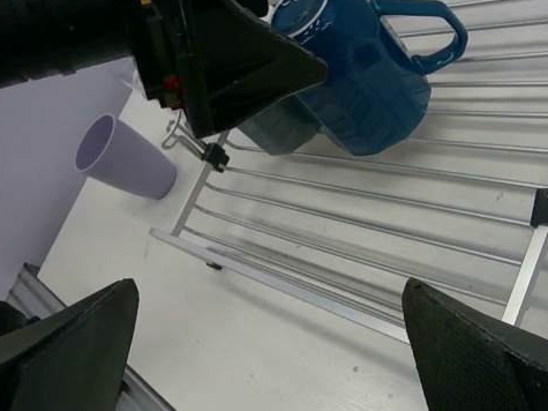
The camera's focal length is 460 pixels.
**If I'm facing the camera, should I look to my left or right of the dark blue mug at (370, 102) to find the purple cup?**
Right.

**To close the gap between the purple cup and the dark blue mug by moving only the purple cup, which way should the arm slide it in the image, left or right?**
Right.

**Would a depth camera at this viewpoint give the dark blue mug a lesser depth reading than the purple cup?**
Yes.

